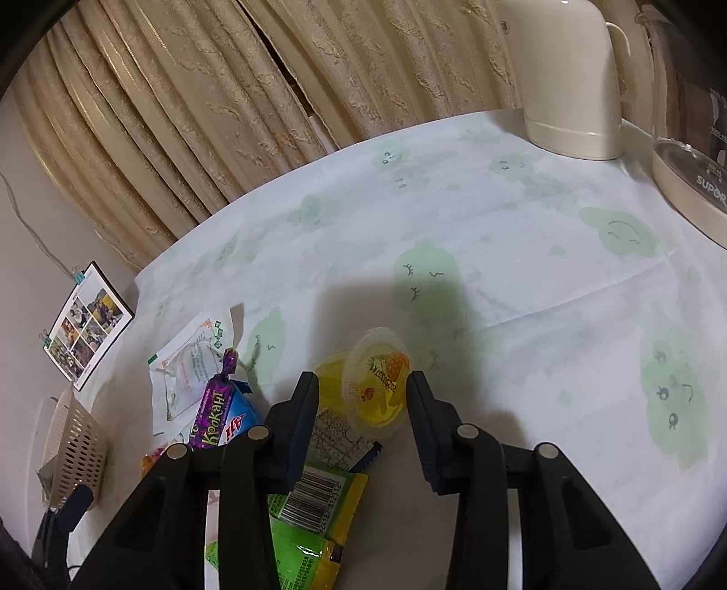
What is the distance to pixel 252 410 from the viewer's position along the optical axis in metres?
0.141

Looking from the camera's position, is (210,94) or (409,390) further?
(210,94)

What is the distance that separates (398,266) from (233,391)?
5.17 inches

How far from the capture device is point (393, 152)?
30.5 centimetres

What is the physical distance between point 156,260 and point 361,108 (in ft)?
1.860

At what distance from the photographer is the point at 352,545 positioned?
0.294 ft

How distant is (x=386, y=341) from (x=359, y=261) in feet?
0.321

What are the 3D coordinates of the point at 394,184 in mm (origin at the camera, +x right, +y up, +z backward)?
(33, 125, -261)

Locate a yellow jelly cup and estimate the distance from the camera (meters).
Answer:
(380, 386), 0.116 meters

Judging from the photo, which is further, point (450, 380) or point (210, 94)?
point (210, 94)

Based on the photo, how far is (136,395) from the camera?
23.5cm

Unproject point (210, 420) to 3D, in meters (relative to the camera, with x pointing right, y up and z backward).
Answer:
(-0.083, -0.061, -0.128)

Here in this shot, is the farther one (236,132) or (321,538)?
(236,132)

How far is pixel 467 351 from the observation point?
129mm

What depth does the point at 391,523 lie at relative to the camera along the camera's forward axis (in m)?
0.092

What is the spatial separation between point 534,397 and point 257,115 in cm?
80.1

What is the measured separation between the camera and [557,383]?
9.9 cm

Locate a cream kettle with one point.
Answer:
(568, 91)

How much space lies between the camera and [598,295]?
11.1cm

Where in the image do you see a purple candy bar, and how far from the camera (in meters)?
(218, 404), 0.134 meters
